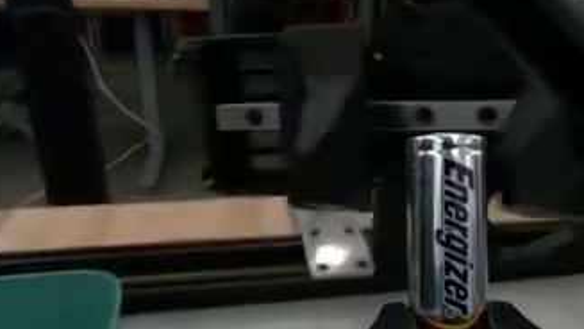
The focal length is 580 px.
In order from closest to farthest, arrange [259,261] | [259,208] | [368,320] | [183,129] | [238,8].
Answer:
[368,320] < [259,261] < [259,208] < [238,8] < [183,129]

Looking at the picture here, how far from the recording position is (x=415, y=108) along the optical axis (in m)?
0.185

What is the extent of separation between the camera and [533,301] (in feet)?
1.380

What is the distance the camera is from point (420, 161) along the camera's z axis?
94 mm

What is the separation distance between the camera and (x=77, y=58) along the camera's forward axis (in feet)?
4.609

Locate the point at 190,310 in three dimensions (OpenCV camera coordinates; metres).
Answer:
(-0.073, 0.106, 0.430)

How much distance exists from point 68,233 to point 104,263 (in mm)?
79

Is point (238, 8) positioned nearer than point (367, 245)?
No

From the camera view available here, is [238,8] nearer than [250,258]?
No

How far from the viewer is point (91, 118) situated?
4.868 feet

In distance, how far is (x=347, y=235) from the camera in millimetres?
483

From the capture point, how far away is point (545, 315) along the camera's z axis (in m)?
0.406

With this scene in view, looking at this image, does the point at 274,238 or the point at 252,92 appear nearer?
the point at 252,92

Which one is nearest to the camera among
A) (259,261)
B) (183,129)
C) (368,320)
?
(368,320)

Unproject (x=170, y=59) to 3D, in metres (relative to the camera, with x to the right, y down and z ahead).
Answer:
(-0.618, -0.540, 3.279)

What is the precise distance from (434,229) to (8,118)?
10.642 feet

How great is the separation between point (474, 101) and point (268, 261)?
30.5cm

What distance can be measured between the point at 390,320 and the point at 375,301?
35.2 centimetres

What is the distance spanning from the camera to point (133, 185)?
2.444 metres

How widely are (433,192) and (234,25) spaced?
107.25 inches

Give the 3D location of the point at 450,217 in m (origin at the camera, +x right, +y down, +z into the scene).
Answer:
(0.026, 0.009, 0.092)

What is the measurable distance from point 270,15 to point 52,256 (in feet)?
7.952

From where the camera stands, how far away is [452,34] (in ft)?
0.609
